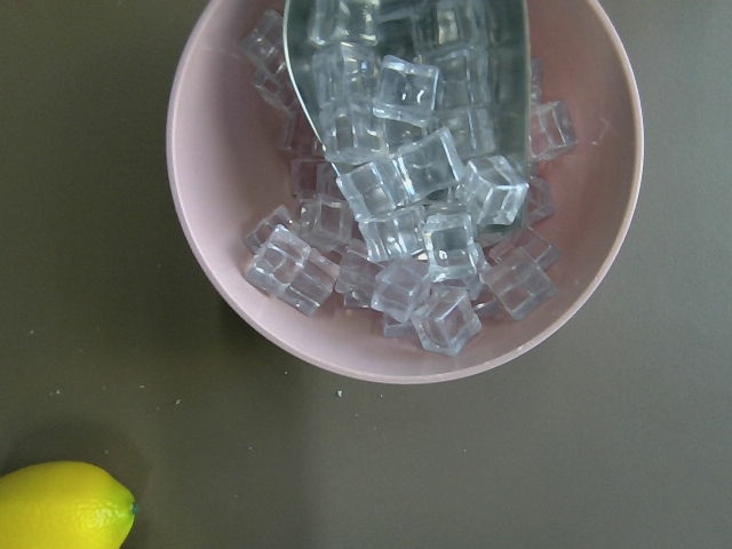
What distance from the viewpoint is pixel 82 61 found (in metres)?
0.316

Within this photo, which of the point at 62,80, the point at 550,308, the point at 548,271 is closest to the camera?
the point at 550,308

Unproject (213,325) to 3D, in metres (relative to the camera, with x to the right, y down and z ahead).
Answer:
(-0.094, 0.032, 0.324)

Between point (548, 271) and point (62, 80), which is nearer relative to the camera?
point (548, 271)

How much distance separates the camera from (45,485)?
285mm

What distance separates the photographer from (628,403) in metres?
0.327

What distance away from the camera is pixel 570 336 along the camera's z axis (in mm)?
325

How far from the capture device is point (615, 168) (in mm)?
238

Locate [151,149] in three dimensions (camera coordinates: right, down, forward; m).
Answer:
(-0.130, -0.075, 0.319)

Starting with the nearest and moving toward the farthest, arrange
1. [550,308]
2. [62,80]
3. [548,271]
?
[550,308], [548,271], [62,80]

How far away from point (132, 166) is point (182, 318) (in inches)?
3.81

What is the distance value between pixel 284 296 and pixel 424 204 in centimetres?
8.2

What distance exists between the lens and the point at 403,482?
329 mm

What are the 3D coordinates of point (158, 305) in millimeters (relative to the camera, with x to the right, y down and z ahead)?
(-128, 20, 323)

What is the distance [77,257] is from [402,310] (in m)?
0.208

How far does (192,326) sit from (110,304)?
0.052 metres

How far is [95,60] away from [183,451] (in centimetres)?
24.3

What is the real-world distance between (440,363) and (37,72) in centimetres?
29.2

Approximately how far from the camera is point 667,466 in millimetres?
329

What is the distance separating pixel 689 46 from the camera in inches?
12.54

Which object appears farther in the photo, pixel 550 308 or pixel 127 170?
pixel 127 170

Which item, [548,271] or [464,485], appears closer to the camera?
[548,271]

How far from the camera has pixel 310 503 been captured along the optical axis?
329mm
